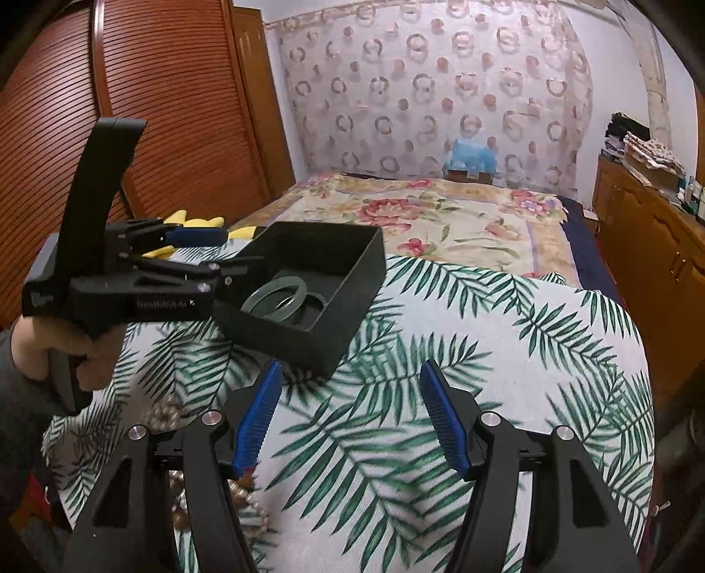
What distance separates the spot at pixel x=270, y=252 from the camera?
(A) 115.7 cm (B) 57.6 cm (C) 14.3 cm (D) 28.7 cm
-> (D)
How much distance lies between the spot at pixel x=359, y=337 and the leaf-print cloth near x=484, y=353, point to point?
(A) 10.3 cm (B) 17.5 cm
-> (A)
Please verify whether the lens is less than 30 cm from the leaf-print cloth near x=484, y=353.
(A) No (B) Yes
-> (B)
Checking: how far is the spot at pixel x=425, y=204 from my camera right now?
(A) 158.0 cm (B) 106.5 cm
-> (B)
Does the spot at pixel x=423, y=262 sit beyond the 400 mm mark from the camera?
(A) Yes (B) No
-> (B)
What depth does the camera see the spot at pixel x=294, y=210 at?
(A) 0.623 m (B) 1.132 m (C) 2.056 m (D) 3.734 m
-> (B)
